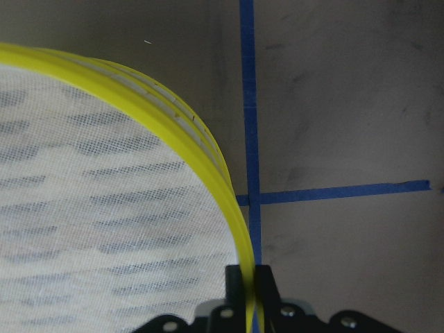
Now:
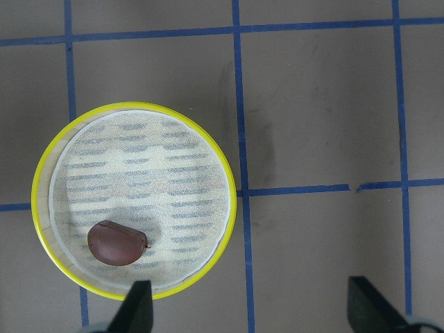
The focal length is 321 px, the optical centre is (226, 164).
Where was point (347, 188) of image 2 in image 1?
[427, 186]
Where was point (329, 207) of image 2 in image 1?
[392, 217]
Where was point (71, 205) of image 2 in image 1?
out of view
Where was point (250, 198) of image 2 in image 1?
[263, 206]
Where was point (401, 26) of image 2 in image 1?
out of view
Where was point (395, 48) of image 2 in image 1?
out of view
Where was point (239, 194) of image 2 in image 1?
[244, 203]
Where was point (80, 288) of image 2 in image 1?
out of view
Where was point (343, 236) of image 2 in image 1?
[407, 259]
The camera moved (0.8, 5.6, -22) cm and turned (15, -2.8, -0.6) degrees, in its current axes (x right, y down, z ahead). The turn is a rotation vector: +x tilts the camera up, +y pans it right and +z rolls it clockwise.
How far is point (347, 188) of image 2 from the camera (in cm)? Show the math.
In image 1: (427, 186)
Lens distortion: small
Corrected for the turn = (427, 186) rotated by (-15, 2.8, 0.6) degrees = (461, 279)
Shift in x = 461 - 347 = 114 px
Pixels from centre = 461 - 226 = 235 px
Depth = (focal length * move right - pixels from centre * move ahead) / shift = (321 * 0.8 - 235 * (-22)) / 114 = (256.8 - (-5170)) / 114 = 5426.8 / 114 = 47.6 cm
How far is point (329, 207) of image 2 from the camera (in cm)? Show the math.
In image 1: (392, 217)
Lens distortion: small
Corrected for the turn = (392, 217) rotated by (-15, 2.8, 0.6) degrees = (427, 315)
Shift in y = 315 - 207 = 108 px
Pixels from centre = 315 - 164 = 151 px
Depth = (focal length * move down - pixels from centre * move ahead) / shift = (321 * 5.6 - 151 * (-22)) / 108 = (1797.6 - (-3322)) / 108 = 5119.6 / 108 = 47.4 cm
